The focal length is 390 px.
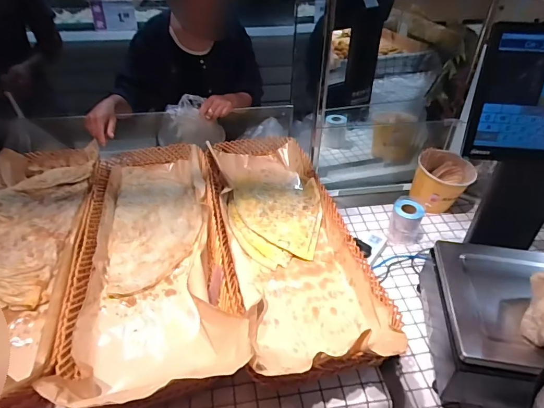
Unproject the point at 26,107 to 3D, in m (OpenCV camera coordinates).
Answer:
(-0.627, -0.248, 0.999)

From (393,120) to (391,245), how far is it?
48.4cm

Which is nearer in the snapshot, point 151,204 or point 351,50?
point 151,204

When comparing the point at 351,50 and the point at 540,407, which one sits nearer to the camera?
the point at 540,407

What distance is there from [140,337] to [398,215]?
2.294ft

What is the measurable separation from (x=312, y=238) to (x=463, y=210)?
0.550 meters

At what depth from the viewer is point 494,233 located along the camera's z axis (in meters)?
0.903

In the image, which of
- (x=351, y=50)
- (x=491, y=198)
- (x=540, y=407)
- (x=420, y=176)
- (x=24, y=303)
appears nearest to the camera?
(x=540, y=407)

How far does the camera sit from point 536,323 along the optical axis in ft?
2.089

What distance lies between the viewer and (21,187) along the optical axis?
37.27 inches

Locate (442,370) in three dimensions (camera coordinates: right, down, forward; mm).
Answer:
(335, 328, 772)

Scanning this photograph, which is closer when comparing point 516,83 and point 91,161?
point 516,83

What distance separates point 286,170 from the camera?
4.020 feet

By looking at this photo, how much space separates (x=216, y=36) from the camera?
122.0 cm

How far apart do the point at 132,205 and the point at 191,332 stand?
388 millimetres

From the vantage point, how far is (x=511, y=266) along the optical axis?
830 millimetres

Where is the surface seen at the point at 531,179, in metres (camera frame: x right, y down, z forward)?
(0.558, -0.053, 0.847)

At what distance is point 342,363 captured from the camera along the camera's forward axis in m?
0.676

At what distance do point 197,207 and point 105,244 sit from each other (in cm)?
24.9

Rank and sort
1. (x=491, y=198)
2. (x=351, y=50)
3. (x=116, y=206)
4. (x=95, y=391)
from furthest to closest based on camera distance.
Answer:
1. (x=351, y=50)
2. (x=116, y=206)
3. (x=491, y=198)
4. (x=95, y=391)

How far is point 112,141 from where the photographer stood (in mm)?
1006

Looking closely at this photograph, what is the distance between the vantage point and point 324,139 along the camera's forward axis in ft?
4.751

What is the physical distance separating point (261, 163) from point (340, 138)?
1.250ft
